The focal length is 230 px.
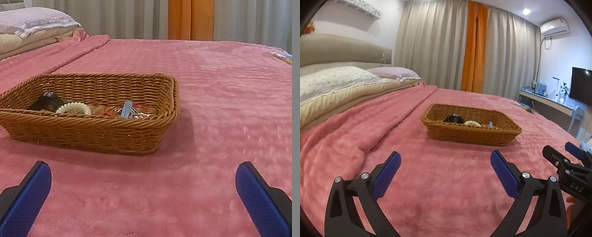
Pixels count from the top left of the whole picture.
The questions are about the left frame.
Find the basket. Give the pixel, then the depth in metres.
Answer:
(87, 134), 0.284 metres

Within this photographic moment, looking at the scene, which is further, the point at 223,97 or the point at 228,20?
the point at 228,20

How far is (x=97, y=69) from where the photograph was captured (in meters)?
0.714

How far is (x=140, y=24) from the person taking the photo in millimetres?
1953

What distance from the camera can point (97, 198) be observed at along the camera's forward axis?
22.2cm

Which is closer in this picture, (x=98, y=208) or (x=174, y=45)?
(x=98, y=208)

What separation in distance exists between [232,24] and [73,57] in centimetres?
162.5

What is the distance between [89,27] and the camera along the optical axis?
6.587ft

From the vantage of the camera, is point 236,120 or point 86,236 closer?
point 86,236

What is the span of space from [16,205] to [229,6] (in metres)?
2.186

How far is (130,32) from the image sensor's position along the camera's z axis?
6.510 feet

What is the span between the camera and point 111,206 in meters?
0.212

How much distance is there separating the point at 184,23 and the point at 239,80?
1.516 m

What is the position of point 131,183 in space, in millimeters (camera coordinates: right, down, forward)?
(-15, 71, 246)

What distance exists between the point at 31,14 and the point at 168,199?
1139 mm

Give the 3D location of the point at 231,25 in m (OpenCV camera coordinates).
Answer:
(0.790, -0.844, 1.883)

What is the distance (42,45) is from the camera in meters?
0.992

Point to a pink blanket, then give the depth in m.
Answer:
[220, 121], 0.370 m

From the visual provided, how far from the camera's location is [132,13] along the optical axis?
1903 millimetres
